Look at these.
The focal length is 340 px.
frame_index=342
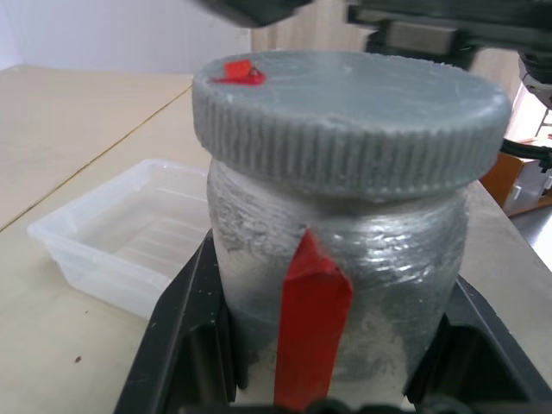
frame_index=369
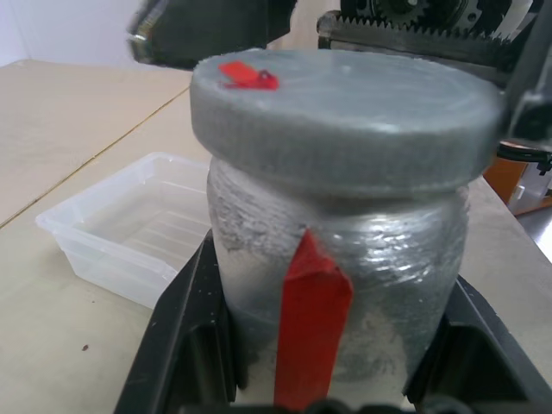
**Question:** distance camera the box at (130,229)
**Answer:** 0.225 m

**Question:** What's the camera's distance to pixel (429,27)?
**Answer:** 0.086 m

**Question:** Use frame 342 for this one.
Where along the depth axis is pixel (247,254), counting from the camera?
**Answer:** 0.057 m

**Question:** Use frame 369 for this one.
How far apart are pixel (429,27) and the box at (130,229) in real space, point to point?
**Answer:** 0.204 m

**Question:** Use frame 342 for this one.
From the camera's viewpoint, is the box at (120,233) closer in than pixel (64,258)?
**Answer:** no

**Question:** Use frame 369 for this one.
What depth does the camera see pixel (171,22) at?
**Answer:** 0.061 m

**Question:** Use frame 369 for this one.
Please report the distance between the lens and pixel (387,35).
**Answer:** 0.090 m

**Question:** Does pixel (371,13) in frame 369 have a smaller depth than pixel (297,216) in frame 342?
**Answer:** no

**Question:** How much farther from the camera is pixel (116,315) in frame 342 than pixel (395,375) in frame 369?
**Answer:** 0.108 m

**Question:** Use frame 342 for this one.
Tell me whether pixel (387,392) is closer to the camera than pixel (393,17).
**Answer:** yes

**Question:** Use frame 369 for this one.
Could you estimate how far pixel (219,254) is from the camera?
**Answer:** 0.062 m

